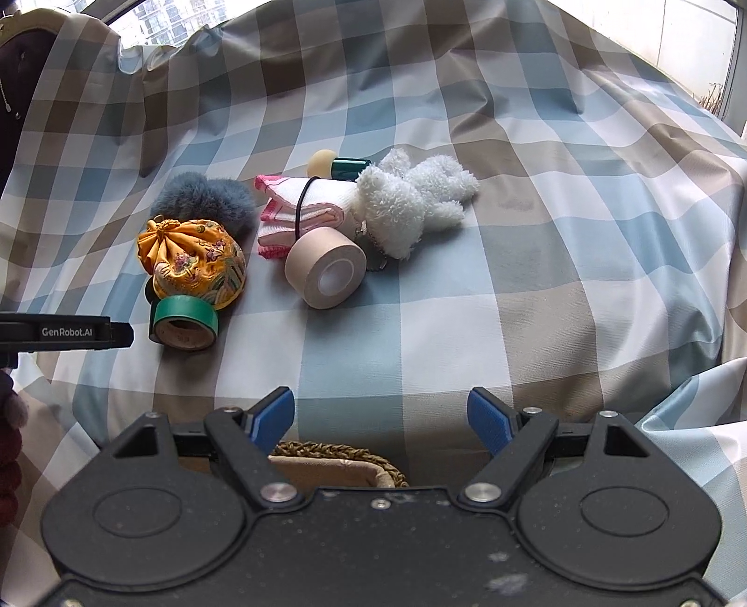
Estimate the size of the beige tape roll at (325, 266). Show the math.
Physical size ≈ 4.5 cm
Opposite edges: (298, 293), (351, 241)
Apparent size = √((351 - 298)² + (293 - 241)²) = 74 px
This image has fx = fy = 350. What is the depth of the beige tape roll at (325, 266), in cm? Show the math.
Distance from the camera = focal length · physical size / apparent size = 350 · 4.5 / 74 = 21.3 cm
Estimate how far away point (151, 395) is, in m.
0.220
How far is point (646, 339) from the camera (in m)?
0.179
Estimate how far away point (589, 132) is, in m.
0.321
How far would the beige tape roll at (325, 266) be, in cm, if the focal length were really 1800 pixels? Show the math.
Distance from the camera = focal length · physical size / apparent size = 1800 · 4.5 / 74 = 109.5 cm
